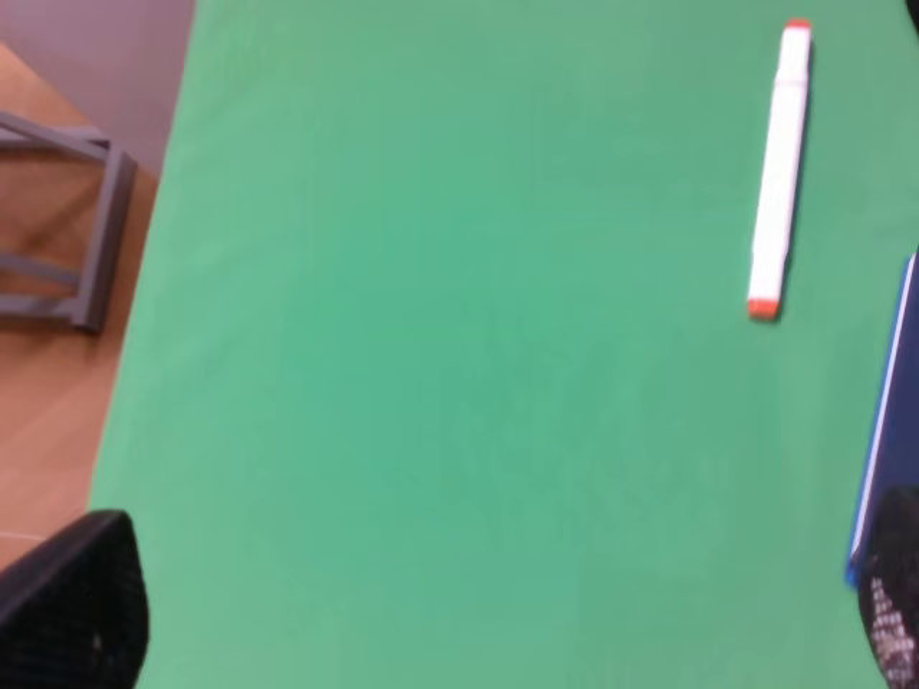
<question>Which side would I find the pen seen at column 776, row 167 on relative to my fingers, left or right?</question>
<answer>Confirmed: right.</answer>
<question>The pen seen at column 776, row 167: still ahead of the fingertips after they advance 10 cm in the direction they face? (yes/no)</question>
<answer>Yes</answer>
